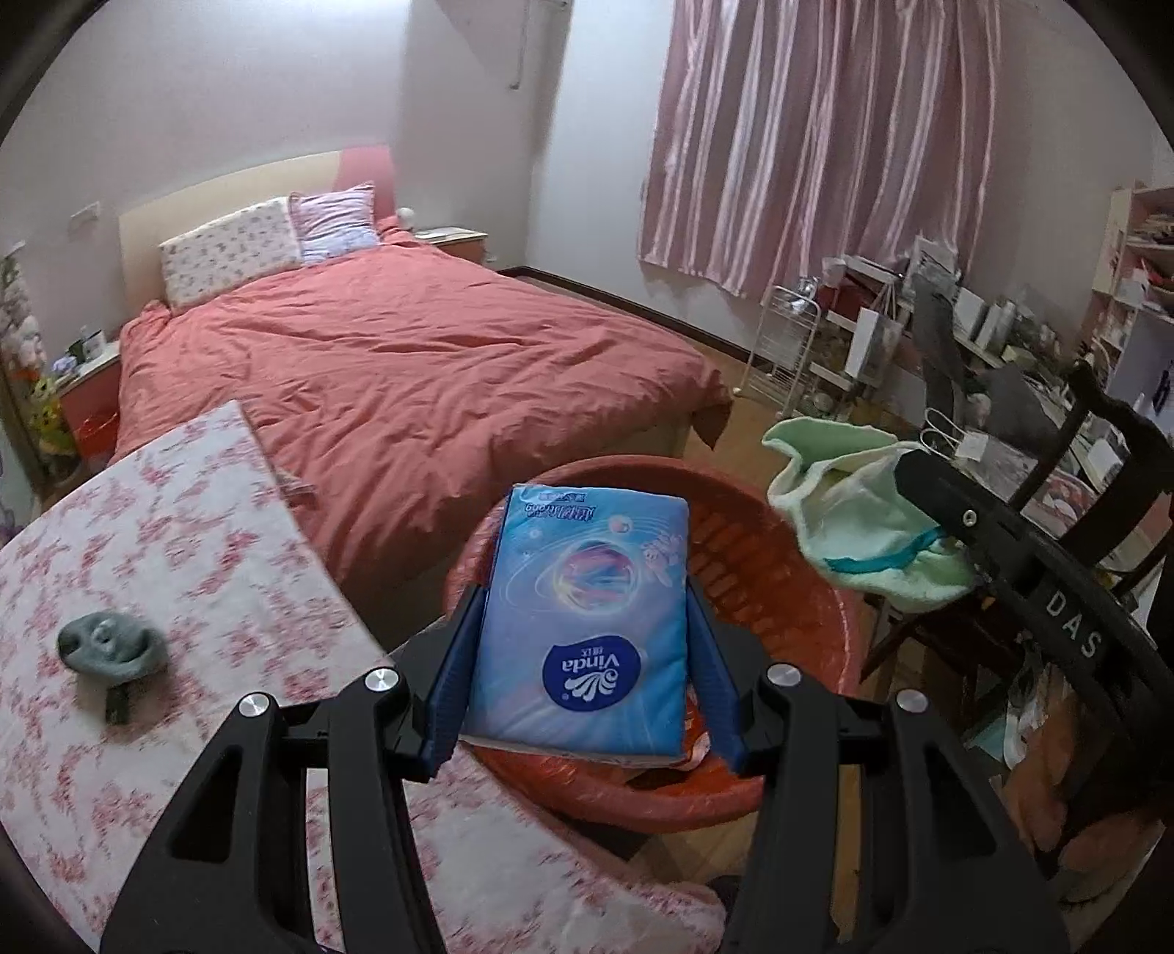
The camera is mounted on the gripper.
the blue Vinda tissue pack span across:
5 centimeters.
